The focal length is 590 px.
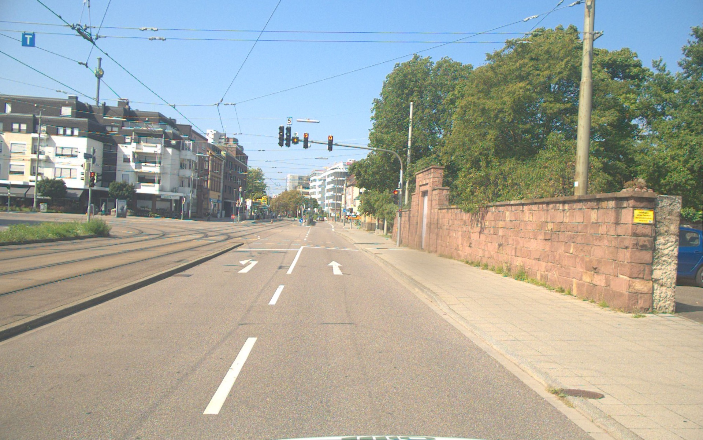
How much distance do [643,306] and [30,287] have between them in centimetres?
1092

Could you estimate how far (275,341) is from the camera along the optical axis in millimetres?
7312

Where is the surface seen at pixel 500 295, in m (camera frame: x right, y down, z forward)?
(2.80, 1.47, 11.59)

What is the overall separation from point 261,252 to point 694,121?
76.9ft

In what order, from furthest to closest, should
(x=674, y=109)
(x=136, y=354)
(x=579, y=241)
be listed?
(x=674, y=109)
(x=579, y=241)
(x=136, y=354)

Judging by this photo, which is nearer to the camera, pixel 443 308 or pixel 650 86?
pixel 443 308

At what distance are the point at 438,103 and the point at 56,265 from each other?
34055 mm

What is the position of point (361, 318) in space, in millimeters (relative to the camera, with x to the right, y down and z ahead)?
(72, 1515, 9185)

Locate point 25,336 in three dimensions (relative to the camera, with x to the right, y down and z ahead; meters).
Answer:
(-4.23, 1.45, 7.53)

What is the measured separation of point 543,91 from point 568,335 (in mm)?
28439

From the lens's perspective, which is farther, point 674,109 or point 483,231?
point 674,109

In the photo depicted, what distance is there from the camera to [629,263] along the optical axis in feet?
32.9

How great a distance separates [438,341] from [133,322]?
14.3ft

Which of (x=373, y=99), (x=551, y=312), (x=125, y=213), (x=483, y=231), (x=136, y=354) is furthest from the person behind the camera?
(x=125, y=213)

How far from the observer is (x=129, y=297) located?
10.9 meters

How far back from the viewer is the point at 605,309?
33.4 feet

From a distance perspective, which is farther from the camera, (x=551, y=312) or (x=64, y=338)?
(x=551, y=312)

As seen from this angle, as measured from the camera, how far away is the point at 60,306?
9.18 meters

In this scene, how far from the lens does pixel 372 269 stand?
714 inches

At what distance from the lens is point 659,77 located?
3355 centimetres

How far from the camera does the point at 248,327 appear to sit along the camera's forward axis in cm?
831

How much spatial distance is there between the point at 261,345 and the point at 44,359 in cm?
234

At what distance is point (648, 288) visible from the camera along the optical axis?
32.6 feet
